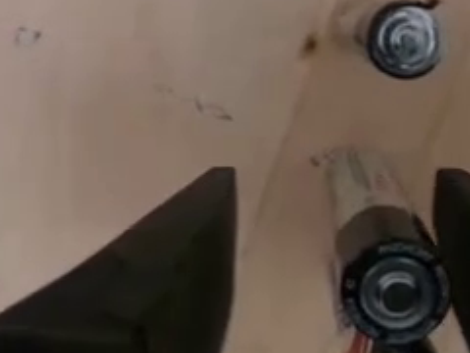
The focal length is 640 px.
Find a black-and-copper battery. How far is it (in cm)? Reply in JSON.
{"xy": [392, 285], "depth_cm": 7.5}
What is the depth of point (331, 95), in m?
0.12
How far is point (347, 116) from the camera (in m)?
0.12
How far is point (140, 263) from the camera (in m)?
0.07
